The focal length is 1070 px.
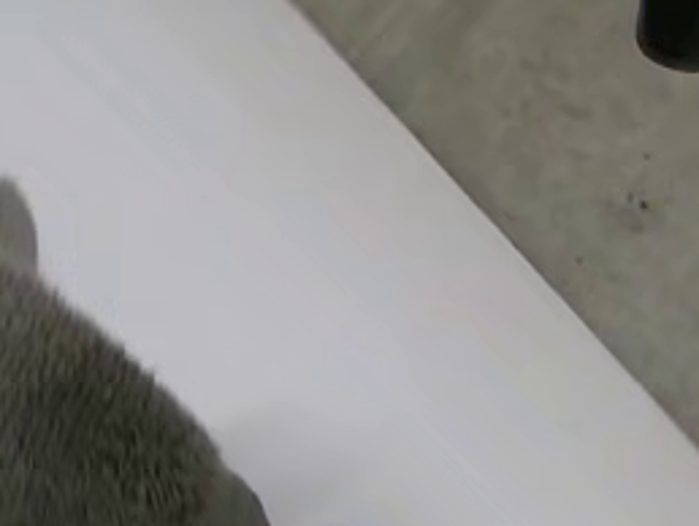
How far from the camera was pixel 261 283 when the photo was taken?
0.46 m

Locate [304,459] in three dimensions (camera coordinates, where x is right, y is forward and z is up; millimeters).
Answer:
(-16, 389, -72)

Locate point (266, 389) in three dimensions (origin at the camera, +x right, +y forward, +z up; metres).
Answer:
(-0.031, 0.405, -0.048)

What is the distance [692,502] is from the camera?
0.58m

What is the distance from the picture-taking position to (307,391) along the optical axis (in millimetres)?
421

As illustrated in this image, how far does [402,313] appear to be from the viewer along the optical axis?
51.8 centimetres

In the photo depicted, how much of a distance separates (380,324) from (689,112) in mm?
254

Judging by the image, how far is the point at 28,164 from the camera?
408 mm

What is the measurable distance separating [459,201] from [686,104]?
0.485 ft

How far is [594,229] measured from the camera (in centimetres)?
66.3

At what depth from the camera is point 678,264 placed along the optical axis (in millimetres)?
640

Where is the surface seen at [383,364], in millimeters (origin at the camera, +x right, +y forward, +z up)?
(15, 473, -45)

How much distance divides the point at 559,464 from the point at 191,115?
9.67 inches

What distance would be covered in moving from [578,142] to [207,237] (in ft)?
0.97

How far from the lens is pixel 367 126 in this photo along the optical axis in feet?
2.19

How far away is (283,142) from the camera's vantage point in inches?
22.43
